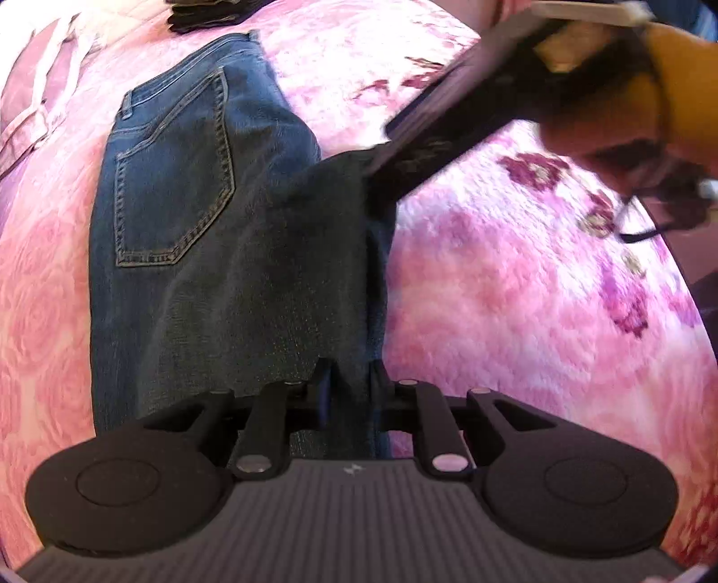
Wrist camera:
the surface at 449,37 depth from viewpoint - 27.9cm
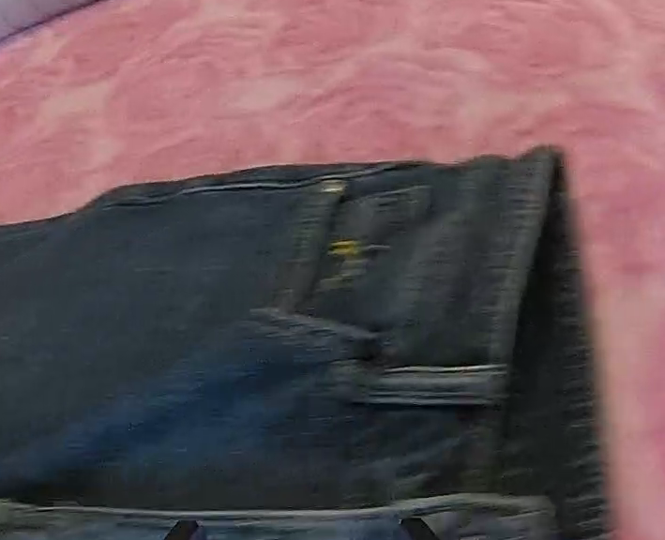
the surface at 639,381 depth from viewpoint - 23.7cm
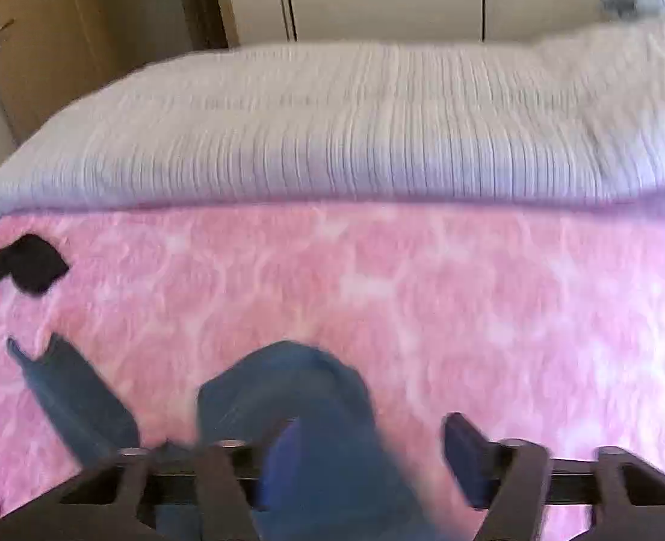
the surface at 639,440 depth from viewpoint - 37.5cm
